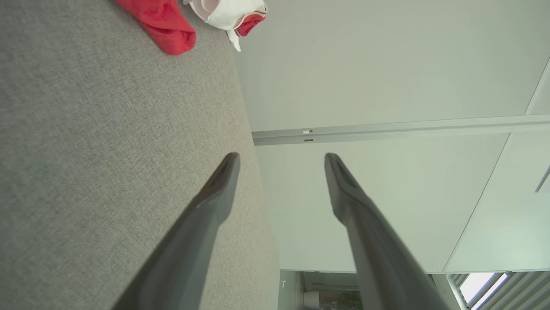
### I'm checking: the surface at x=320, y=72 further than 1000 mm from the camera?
No.

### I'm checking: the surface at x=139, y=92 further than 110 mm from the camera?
Yes.

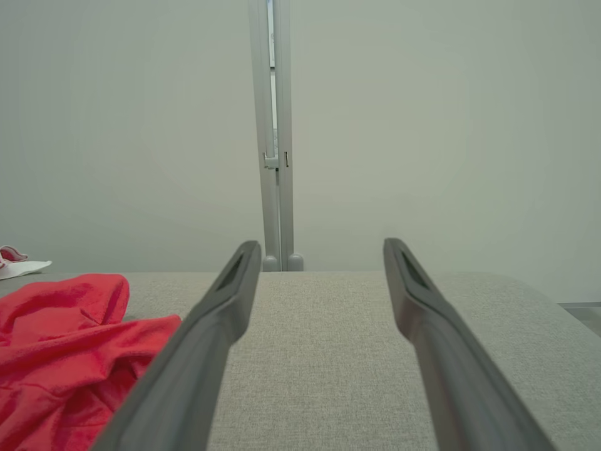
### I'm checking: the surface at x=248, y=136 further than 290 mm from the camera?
Yes.

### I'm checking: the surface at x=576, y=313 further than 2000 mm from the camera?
No.

